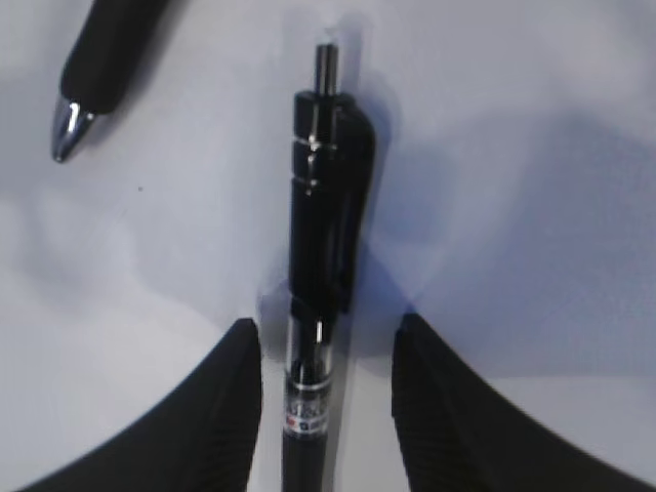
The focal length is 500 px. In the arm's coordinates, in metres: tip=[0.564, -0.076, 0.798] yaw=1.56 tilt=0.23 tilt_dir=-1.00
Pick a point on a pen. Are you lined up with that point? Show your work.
Pen: at (320, 308)
Spot straight below the gripper: (325, 332)
Offset right in the image ≈ 0.000 m
Offset up in the image ≈ 0.014 m
Image right, in the arm's axes = (cos(yaw), sin(yaw)) = (cos(1.56), sin(1.56)) = (0.011, 1.000)
Image up, in the arm's axes = (-sin(yaw), cos(yaw)) = (-1.000, 0.011)
Move = offset right × image right + offset up × image up = 0.000 × (0.011, 1.000) + 0.014 × (-1.000, 0.011) = (-0.014, 0.000) m
Target = tip + move = (0.564, -0.076) + (-0.014, 0.000) = (0.550, -0.076) m
Length of the move = √((-0.014)² + 0.000²) = 0.014 m
Lined up (within 0.02 m)? 0.014 < 0.02, so yes
